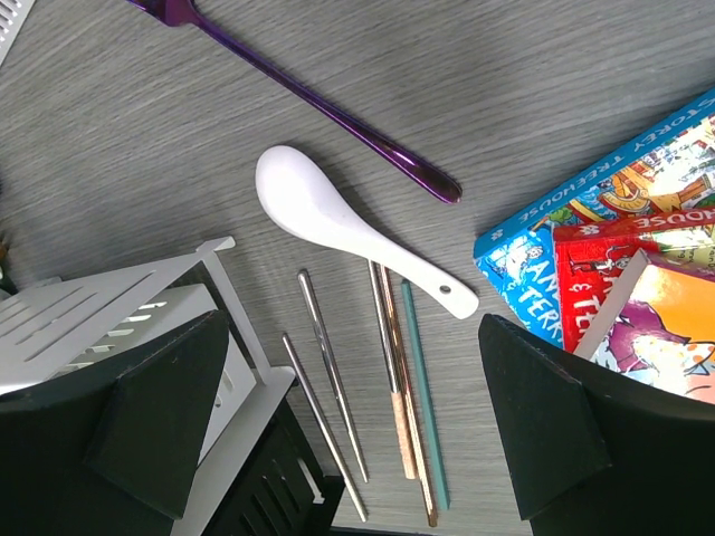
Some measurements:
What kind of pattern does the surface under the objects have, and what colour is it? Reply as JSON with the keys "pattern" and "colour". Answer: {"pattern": "wood grain", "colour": "grey"}
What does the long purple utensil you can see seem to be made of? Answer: It seems to be made of shiny, coloured metal.
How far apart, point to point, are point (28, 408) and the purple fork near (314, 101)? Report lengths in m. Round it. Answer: I'd say 0.17 m.
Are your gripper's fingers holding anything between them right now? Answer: No, the fingers are open and nothing is gripped between them.
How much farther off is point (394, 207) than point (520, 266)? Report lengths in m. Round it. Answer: 0.03 m behind.
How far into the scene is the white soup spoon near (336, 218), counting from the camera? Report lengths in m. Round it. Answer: It's roughly 0.22 m from the lens.
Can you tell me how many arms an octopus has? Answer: An octopus has eight arms.
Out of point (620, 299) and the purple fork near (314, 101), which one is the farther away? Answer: I think the purple fork near (314, 101).
